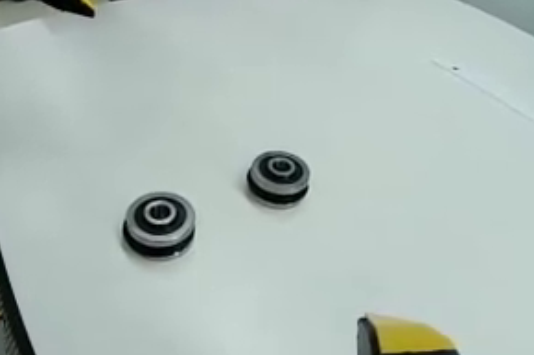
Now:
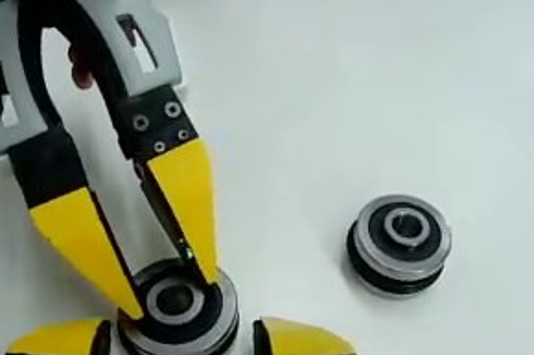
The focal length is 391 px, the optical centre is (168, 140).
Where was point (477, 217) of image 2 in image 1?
[329, 163]
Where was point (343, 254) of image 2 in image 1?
[244, 183]
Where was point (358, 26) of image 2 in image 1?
[241, 39]
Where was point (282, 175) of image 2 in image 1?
[199, 146]
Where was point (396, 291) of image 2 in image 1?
[279, 202]
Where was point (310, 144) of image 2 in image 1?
[213, 126]
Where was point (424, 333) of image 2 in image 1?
[302, 224]
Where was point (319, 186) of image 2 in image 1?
[223, 151]
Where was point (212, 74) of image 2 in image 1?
[135, 81]
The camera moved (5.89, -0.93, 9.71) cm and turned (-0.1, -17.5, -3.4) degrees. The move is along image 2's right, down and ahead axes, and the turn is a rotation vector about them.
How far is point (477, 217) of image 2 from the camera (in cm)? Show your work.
Match in image 1: (329, 163)
Lens distortion: too large to triangulate
Estimated depth ≈ 14.3 cm
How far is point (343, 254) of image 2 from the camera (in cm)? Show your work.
Match in image 1: (244, 183)
Lens distortion: too large to triangulate
Estimated depth ≈ 14.8 cm
